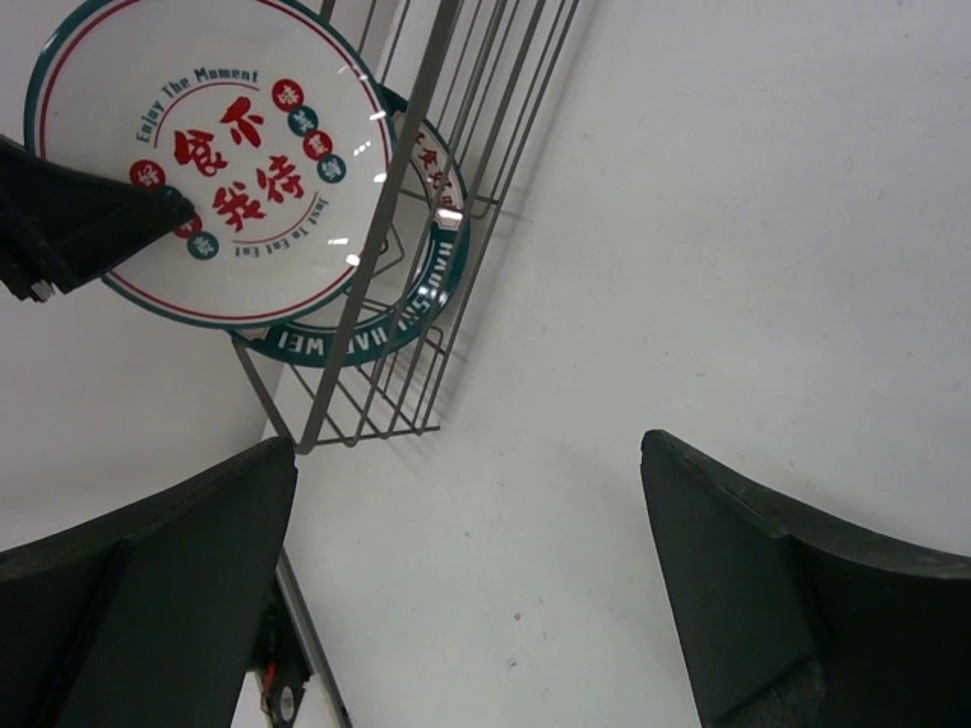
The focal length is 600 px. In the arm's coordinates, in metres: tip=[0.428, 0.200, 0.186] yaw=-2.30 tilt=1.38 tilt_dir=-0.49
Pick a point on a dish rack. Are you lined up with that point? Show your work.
Dish rack: at (480, 72)
Where the gripper would land if lowered vertically: (781, 506)
Gap right in the picture ≈ -0.133 m
Gap up in the picture ≈ 0.321 m
Picture right, in the arm's axes = (cos(yaw), sin(yaw)) = (cos(-2.30), sin(-2.30)) = (-0.666, -0.746)
Picture up, in the arm's axes = (-sin(yaw), cos(yaw)) = (0.746, -0.666)
Move = gap right · picture right + gap up · picture up = -0.133 · (-0.666, -0.746) + 0.321 · (0.746, -0.666) = (0.328, -0.115) m
New position = tip + move = (0.428, 0.200) + (0.328, -0.115) = (0.756, 0.085) m
Distance to move = √(0.328² + (-0.115)²) = 0.348 m
Lined up (within 0.02 m)? 0.348 ≥ 0.02, so no
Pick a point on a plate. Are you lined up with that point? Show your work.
Plate: at (240, 105)
Where the gripper would land if lowered vertically: (781, 506)
Gap right in the picture ≈ -0.180 m
Gap up in the picture ≈ 0.237 m
Picture right, in the arm's axes = (cos(yaw), sin(yaw)) = (cos(-2.30), sin(-2.30)) = (-0.666, -0.746)
Picture up, in the arm's axes = (-sin(yaw), cos(yaw)) = (0.746, -0.666)
Move = gap right · picture right + gap up · picture up = -0.180 · (-0.666, -0.746) + 0.237 · (0.746, -0.666) = (0.297, -0.024) m
New position = tip + move = (0.428, 0.200) + (0.297, -0.024) = (0.725, 0.176) m
Distance to move = √(0.297² + (-0.024)²) = 0.298 m
Lined up (within 0.02 m)? 0.298 ≥ 0.02, so no
